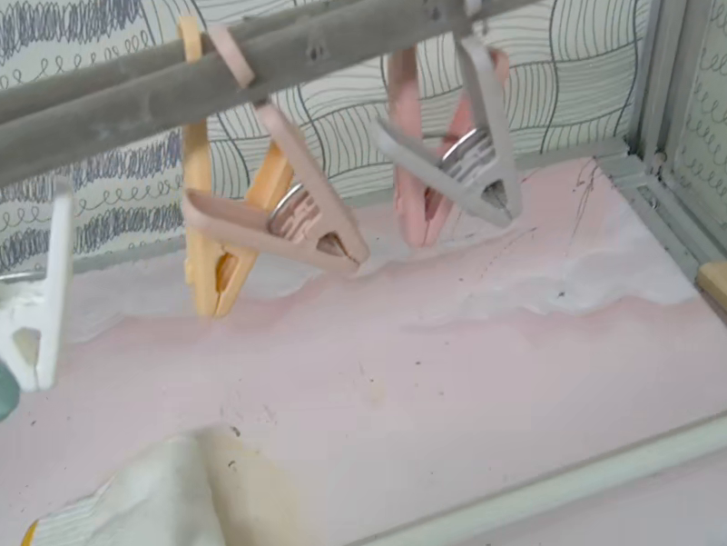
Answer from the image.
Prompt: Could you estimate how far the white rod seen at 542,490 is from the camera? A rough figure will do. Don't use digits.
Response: Three hundred twenty-five millimetres

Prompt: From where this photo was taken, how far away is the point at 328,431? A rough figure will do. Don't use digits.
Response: Three hundred sixty-nine millimetres

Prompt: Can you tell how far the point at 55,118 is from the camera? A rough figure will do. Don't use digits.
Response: One hundred twenty-seven millimetres

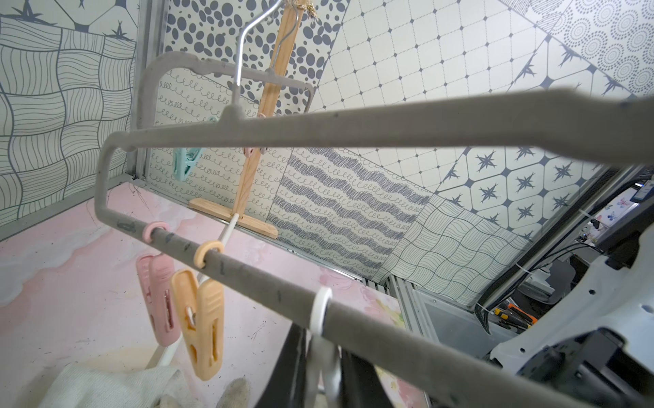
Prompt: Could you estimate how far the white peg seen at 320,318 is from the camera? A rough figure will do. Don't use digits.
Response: Seventy-two millimetres

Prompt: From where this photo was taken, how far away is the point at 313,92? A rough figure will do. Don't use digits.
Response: Four hundred seventy-five millimetres

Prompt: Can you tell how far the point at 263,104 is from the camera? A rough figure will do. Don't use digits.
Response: Four hundred twenty-five millimetres

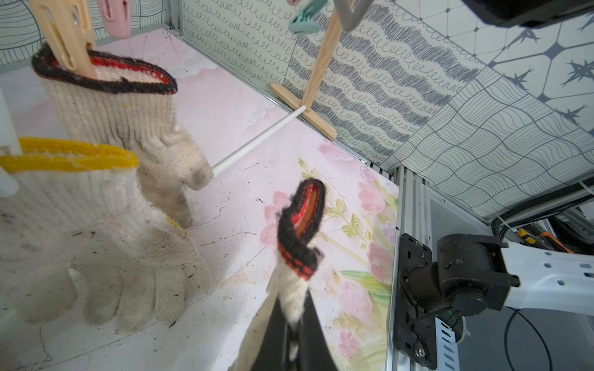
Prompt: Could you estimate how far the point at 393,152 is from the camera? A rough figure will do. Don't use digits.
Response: Five hundred sixty-nine millimetres

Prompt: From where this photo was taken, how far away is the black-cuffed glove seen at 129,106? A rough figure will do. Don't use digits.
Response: One hundred thirty-seven millimetres

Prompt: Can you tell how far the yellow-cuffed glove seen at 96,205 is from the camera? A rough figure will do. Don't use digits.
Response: One hundred twenty-one millimetres

